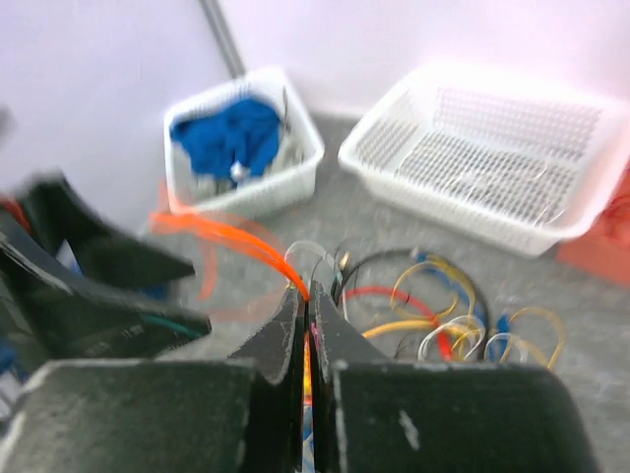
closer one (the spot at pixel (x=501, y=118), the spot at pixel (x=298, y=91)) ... The spot at pixel (x=501, y=118).
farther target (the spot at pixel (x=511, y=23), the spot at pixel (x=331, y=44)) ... The spot at pixel (x=331, y=44).
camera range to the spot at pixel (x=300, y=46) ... 78 cm.
